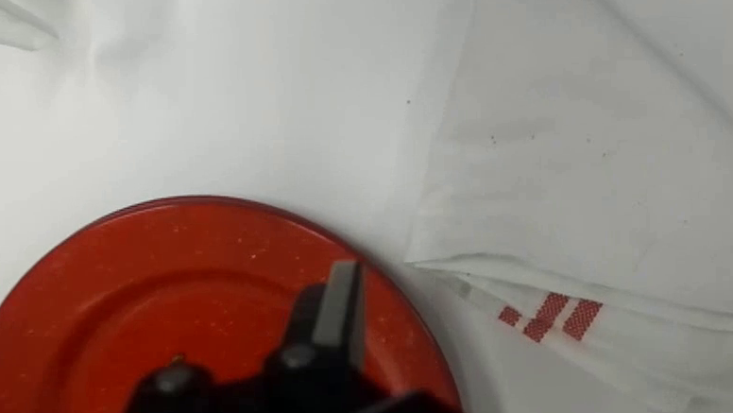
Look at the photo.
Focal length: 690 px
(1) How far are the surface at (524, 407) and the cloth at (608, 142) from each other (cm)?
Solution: 14.7 centimetres
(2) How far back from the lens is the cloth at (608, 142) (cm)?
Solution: 34.1 centimetres
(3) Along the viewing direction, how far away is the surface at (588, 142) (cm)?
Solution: 34.3 centimetres
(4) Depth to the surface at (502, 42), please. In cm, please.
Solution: 34.5 centimetres
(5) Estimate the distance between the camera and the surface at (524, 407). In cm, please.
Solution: 36.4 centimetres
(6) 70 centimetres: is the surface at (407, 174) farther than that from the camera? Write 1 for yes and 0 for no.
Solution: 0
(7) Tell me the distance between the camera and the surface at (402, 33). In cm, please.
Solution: 35.5 centimetres
